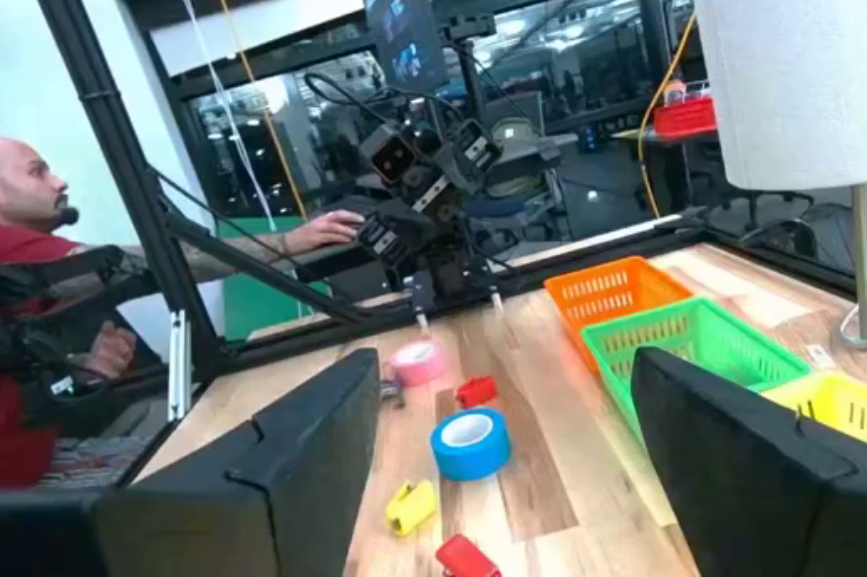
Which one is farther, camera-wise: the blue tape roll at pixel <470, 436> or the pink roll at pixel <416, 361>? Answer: The pink roll.
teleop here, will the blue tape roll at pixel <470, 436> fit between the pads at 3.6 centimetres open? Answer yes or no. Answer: No.
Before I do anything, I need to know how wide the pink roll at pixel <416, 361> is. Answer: 5.2 centimetres.
